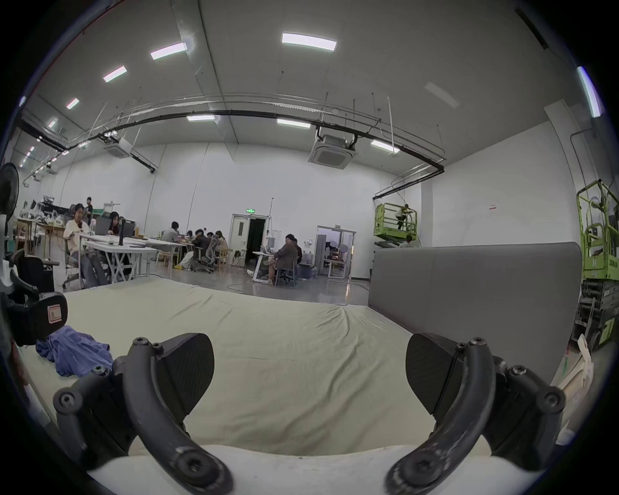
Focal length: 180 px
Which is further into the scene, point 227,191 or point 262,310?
point 227,191
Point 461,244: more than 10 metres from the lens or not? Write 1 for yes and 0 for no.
0
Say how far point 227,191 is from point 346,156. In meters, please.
5.14
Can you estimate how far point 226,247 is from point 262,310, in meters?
5.14
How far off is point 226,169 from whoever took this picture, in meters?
6.87
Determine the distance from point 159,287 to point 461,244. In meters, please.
8.03
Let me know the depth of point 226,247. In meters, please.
5.62
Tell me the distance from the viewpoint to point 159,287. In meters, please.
1.04
